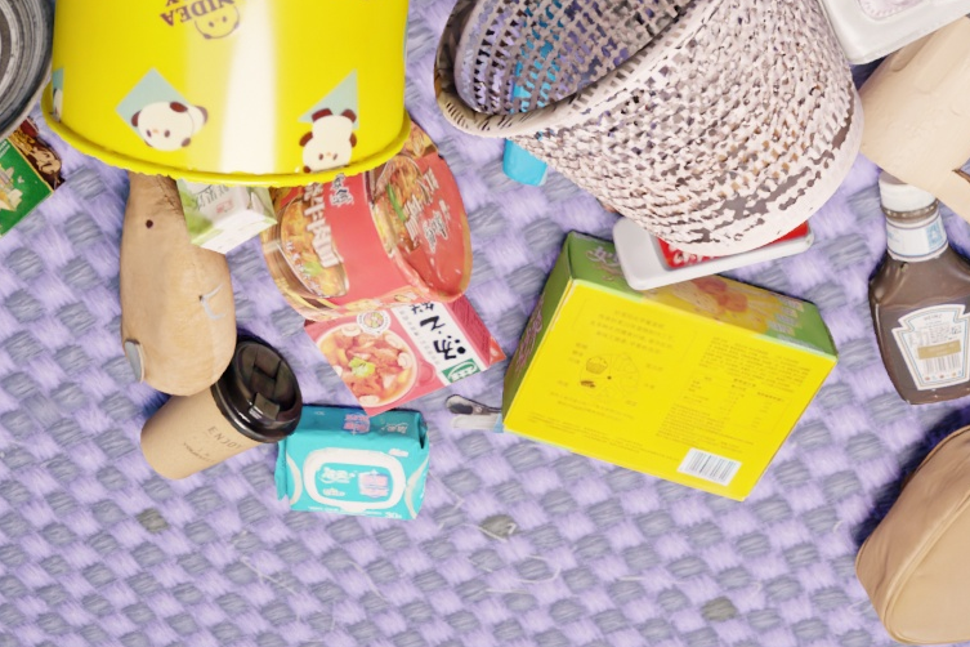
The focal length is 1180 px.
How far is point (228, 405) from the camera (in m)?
0.930
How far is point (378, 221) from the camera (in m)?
0.790
